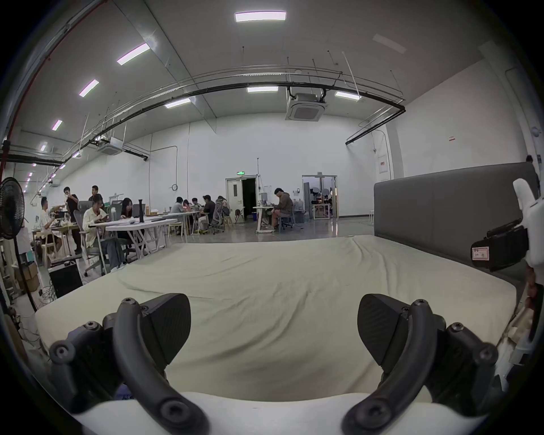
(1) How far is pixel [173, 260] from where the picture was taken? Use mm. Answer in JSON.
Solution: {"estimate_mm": 910}
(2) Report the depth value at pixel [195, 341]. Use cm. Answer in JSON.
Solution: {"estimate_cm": 30.0}
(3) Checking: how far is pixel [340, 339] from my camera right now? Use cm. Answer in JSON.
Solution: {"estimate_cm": 30.0}
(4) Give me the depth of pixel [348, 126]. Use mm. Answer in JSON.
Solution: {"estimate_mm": 6827}
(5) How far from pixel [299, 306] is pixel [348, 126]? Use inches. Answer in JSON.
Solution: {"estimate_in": 351.7}
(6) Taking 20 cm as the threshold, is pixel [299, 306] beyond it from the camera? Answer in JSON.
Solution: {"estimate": true}
